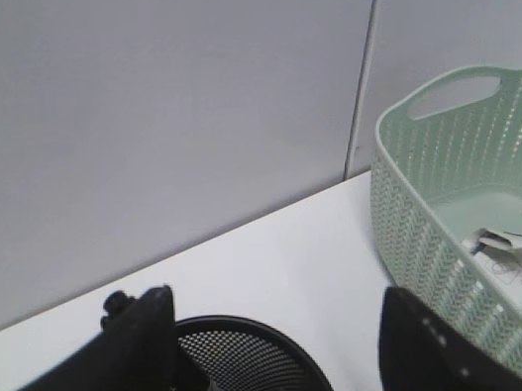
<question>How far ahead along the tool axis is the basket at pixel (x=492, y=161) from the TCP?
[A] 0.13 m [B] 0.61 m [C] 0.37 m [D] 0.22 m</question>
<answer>D</answer>
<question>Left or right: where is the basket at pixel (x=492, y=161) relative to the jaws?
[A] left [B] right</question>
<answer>B</answer>
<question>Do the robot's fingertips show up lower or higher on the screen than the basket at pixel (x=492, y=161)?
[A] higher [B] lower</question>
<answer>B</answer>
